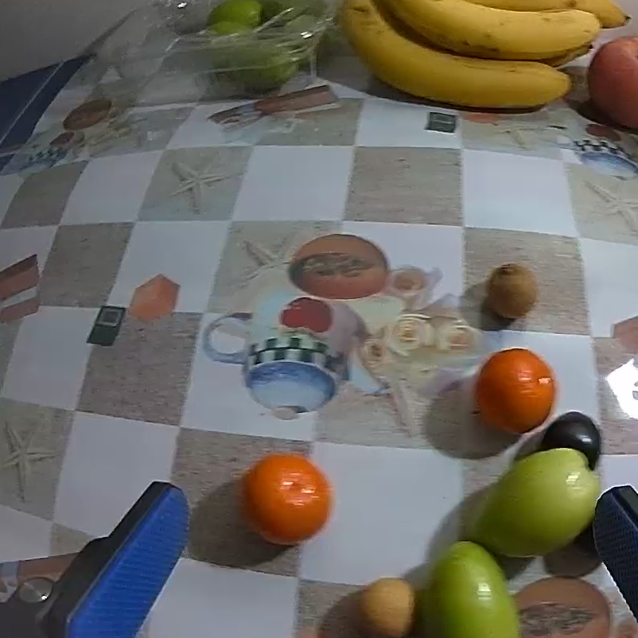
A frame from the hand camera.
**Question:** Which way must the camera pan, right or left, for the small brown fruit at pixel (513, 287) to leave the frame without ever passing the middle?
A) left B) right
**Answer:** A) left

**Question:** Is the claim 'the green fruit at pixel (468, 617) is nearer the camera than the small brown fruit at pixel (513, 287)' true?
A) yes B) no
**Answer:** A) yes

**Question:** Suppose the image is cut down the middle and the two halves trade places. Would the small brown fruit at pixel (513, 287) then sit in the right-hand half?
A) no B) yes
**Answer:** A) no

